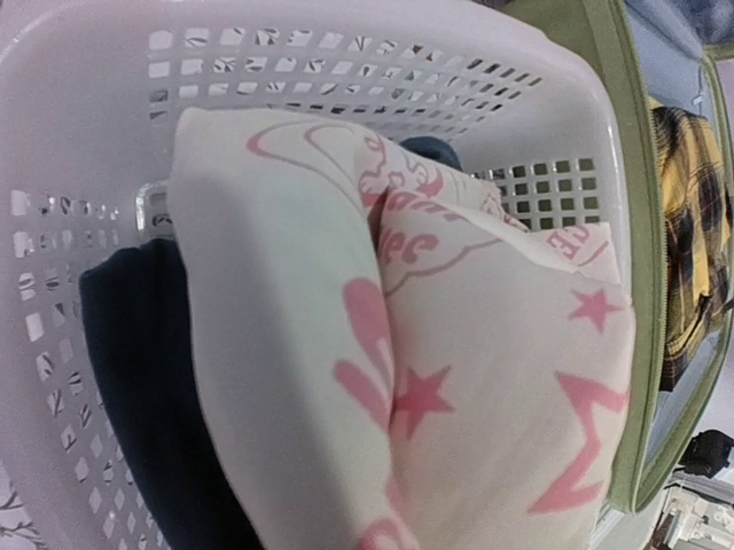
Query: Distance from the basket at <287, 57> to point <668, 186>? Reply in plain English.
Result: Looks like 0.274 meters.
Query: From the camera's point of view, is point <288, 86> or point <676, 78> farther away? Reply in plain English.
Result: Probably point <676, 78>.
Query: does point <271, 61> sit closer to the lens than point <244, 22> does
Result: No.
Query: Say the depth of the basket at <287, 57>. Reply in plain English.
Result: Estimated at 0.112 meters.
